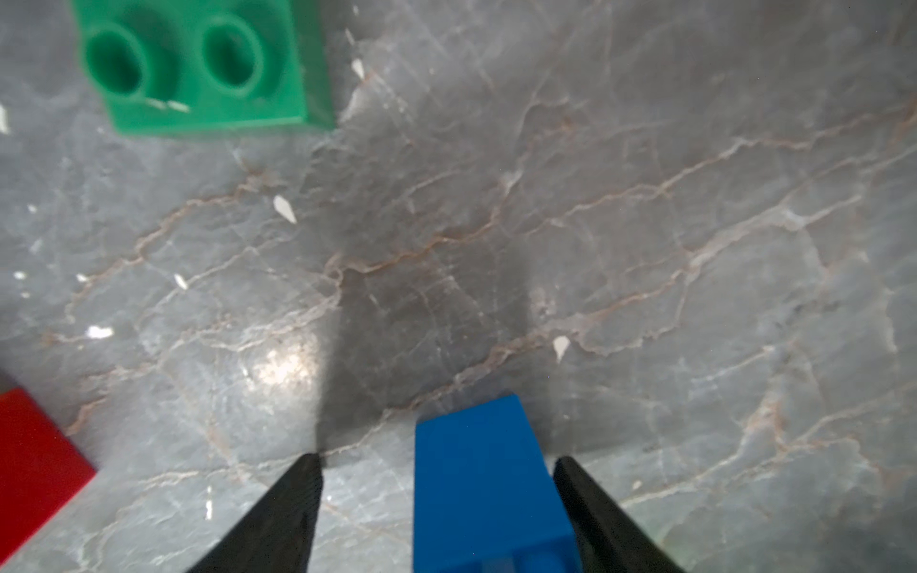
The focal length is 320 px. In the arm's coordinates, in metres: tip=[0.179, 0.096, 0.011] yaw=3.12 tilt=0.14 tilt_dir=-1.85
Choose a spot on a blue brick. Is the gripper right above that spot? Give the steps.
Blue brick: at (482, 476)
Where the gripper would land: (442, 453)
Error right in the picture ~ 0.009 m
Error up in the picture ~ 0.015 m, after correcting for the viewing angle (in raw pixels, the point is below the landing spot)
Picture right, in the arm's axes = (cos(yaw), sin(yaw)) = (cos(3.12), sin(3.12)) = (-1.000, 0.022)
Picture up, in the arm's axes = (-sin(yaw), cos(yaw)) = (-0.022, -1.000)
Move = error right * picture right + error up * picture up = 0.009 * (-1.000, 0.022) + 0.015 * (-0.022, -1.000) = (-0.009, -0.015) m
New position = tip + move = (0.179, 0.096) + (-0.009, -0.015) = (0.170, 0.081) m
Length of the move = sqrt((-0.009)**2 + (-0.015)**2) = 0.017 m
Lined up (within 0.02 m)? 0.017 < 0.02, so yes
